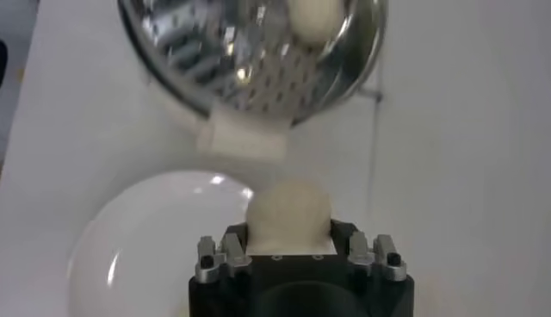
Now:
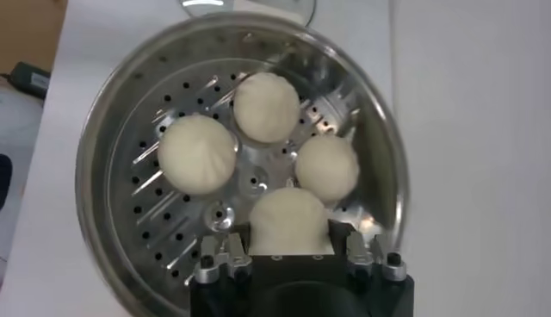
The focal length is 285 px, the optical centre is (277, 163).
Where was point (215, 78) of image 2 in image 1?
out of view
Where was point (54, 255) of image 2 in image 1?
[66, 74]
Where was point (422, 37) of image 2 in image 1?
out of view
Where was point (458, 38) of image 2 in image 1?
out of view
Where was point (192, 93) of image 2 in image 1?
out of view
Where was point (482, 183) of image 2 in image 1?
[462, 77]
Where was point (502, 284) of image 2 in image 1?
[467, 170]
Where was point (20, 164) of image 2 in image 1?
[15, 49]
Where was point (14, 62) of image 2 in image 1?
out of view
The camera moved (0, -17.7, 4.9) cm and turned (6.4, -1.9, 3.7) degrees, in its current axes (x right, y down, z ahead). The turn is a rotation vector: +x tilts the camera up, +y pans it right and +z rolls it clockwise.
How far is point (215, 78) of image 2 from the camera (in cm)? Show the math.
In image 1: out of view, so can't triangulate
Depth by eye ≈ 31.2 cm
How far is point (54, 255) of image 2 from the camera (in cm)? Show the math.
In image 1: (66, 74)
Lens distortion: small
Without the rotation = (66, 74) rotated by (-6.4, 1.9, -3.7) degrees = (81, 122)
Shift in y = 122 - 255 = -133 px
Pixels from centre = 122 - 163 = -41 px
Depth = (focal length × move down - pixels from centre × move ahead) / shift = (285 × (-17.7) - (-41) × 4.9) / (-133) = (-5044.5 - (-200.9)) / (-133) = -4843.6 / (-133) = 36.4 cm
